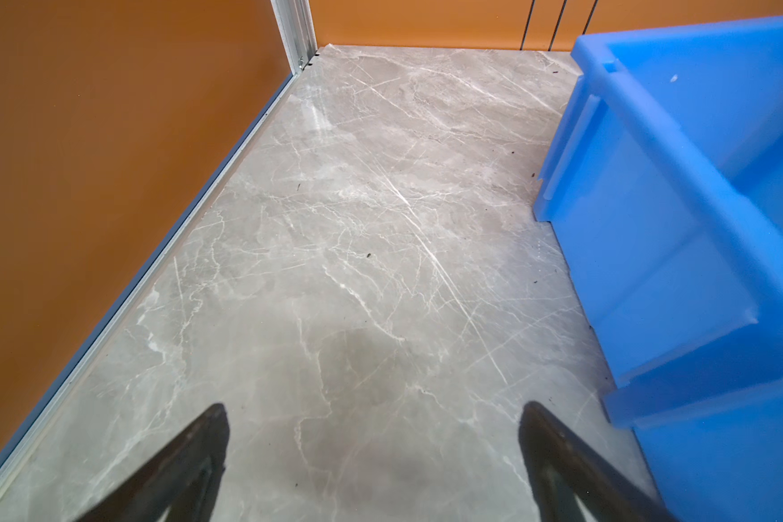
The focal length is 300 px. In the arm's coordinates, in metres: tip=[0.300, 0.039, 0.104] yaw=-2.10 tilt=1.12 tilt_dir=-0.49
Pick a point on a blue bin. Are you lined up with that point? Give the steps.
Blue bin: pixel (677, 200)
Spot straight below the gripper: (388, 454)
Gap right in the picture ≈ 0.125 m
Gap up in the picture ≈ 0.071 m
Picture right, in the arm's axes = (cos(yaw), sin(yaw)) = (cos(-2.10), sin(-2.10)) = (-0.505, -0.863)
Picture up, in the arm's axes = (-sin(yaw), cos(yaw)) = (0.863, -0.505)
Move = gap right × picture right + gap up × picture up = 0.125 × (-0.505, -0.863) + 0.071 × (0.863, -0.505) = (-0.002, -0.144) m
New position = tip + move = (0.300, 0.039) + (-0.002, -0.144) = (0.298, -0.105) m
Length of the move = √((-0.002)² + (-0.144)²) = 0.144 m
Lined up (within 0.02 m)? 0.144 ≥ 0.02, so no
